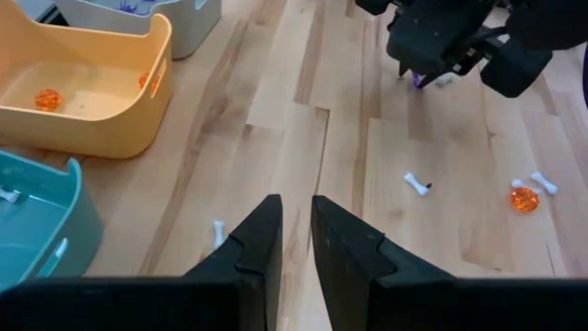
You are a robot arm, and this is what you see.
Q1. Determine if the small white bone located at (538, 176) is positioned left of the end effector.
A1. no

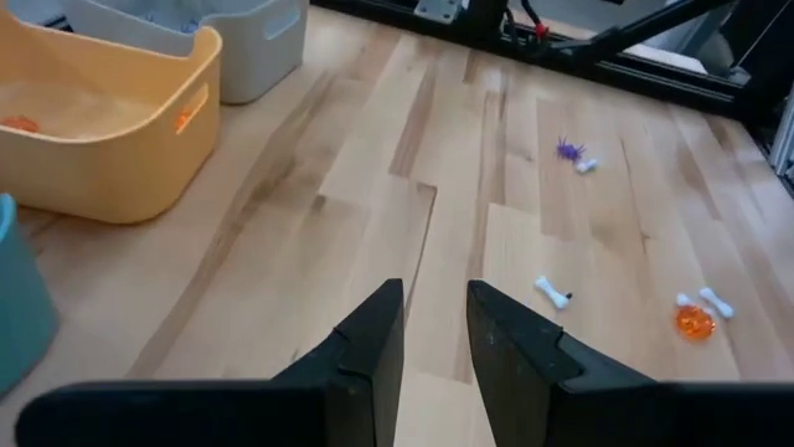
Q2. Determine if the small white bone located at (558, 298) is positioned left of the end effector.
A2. no

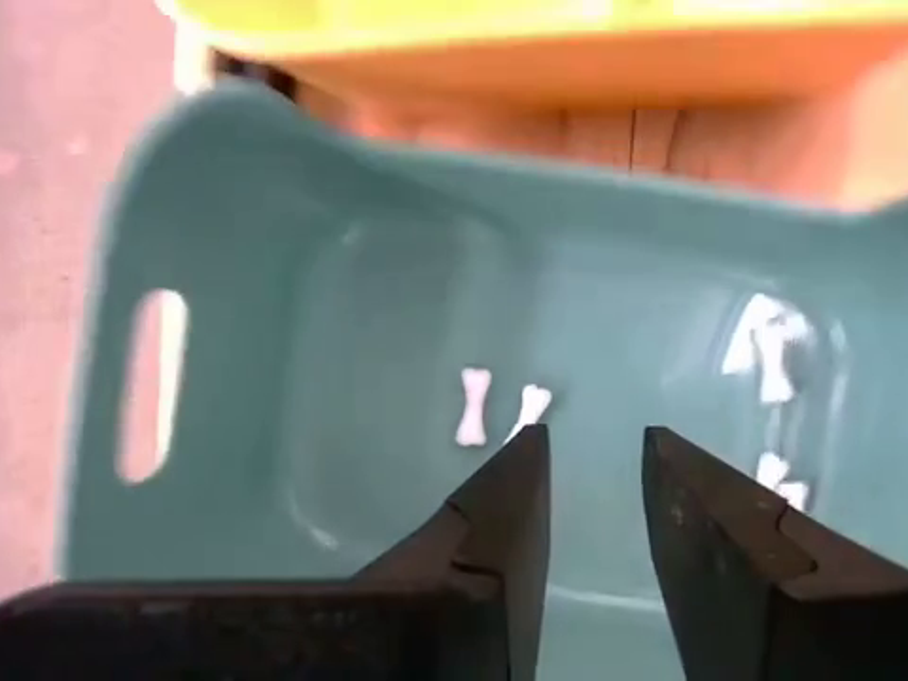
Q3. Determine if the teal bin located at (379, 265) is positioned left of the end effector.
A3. yes

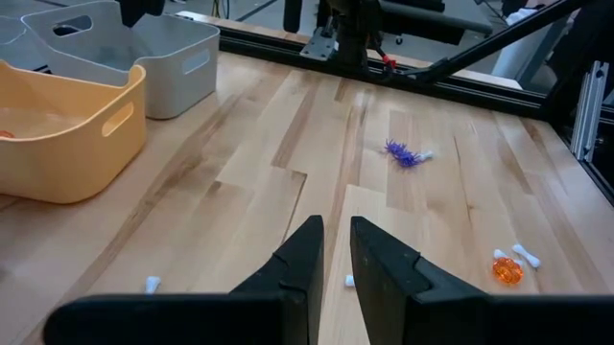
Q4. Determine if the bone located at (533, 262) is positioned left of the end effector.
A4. no

